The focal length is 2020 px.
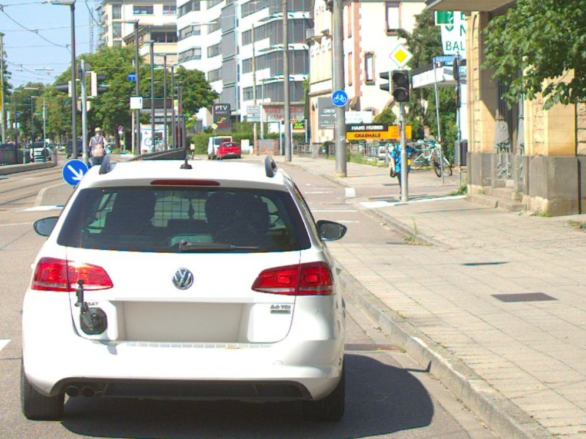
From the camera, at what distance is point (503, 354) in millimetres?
14055

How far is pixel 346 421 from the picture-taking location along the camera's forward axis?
10.5 metres

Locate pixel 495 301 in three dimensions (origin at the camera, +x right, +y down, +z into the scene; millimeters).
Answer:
(1851, 741, 18544)

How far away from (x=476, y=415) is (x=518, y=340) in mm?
3324

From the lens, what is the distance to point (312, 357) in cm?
985

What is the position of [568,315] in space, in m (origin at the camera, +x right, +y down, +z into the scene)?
(2.26, 0.78, 16.64)

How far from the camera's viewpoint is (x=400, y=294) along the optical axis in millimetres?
19573

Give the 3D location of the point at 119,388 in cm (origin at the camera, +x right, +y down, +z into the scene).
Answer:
(-83, 81, 971)

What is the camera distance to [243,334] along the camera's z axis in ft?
32.6

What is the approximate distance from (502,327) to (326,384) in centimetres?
634

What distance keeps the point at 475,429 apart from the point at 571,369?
187cm

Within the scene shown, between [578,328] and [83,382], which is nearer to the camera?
[83,382]

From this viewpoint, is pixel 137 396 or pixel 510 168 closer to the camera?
pixel 137 396

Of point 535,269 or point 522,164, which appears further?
point 522,164

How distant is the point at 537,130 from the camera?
130 ft

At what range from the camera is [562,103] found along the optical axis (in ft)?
117

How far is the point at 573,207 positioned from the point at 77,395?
86.5 ft

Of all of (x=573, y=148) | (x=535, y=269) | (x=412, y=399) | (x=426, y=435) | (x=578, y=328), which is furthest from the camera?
(x=573, y=148)

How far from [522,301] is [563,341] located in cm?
360

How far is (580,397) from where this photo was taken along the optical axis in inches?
450

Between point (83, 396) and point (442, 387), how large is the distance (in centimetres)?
394

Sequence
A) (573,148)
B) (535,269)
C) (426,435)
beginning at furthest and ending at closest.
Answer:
(573,148)
(535,269)
(426,435)

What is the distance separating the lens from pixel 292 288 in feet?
32.1
